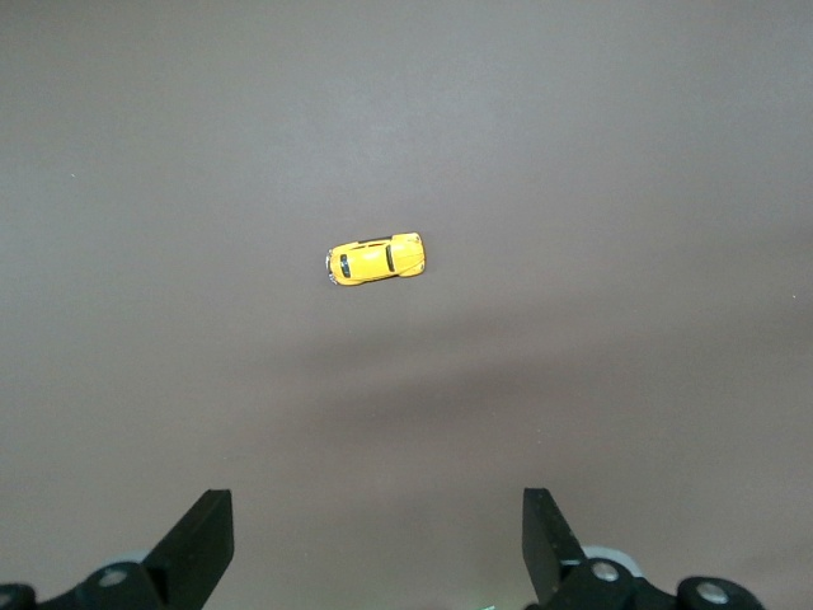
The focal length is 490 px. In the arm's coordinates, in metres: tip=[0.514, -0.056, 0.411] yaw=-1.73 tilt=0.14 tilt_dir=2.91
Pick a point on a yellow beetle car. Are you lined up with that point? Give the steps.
Yellow beetle car: at (353, 263)
Spot straight below the gripper: (404, 284)
Offset right in the picture ≈ -0.054 m
Offset up in the picture ≈ 0.030 m
Picture right, in the arm's axes = (cos(yaw), sin(yaw)) = (cos(-1.73), sin(-1.73)) = (-0.159, -0.987)
Picture up, in the arm's axes = (-sin(yaw), cos(yaw)) = (0.987, -0.159)
Move = offset right × picture right + offset up × picture up = -0.054 × (-0.159, -0.987) + 0.030 × (0.987, -0.159) = (0.038, 0.049) m
Goal = tip + move = (0.514, -0.056) + (0.038, 0.049) = (0.552, -0.007) m
Distance to move = √(0.038² + 0.049²) = 0.062 m
Lined up (within 0.02 m)? 0.062 ≥ 0.02, so no
